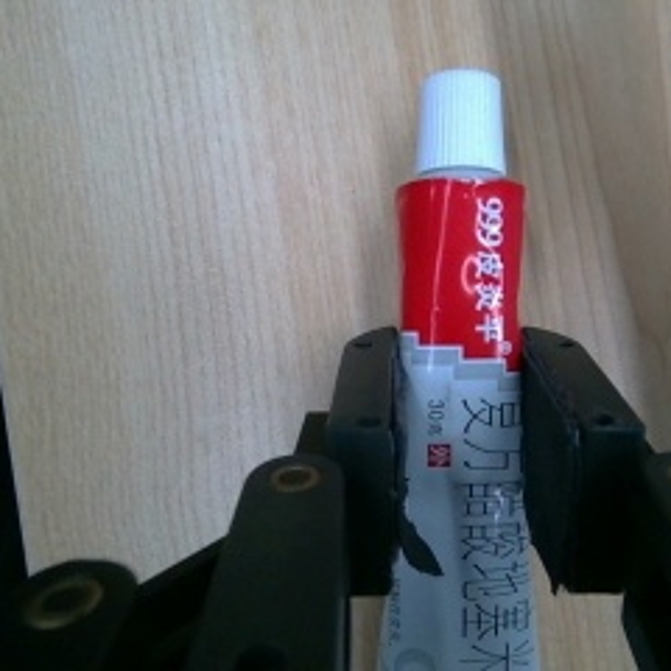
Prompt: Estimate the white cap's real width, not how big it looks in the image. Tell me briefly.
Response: The width of the white cap is 1.1 cm.

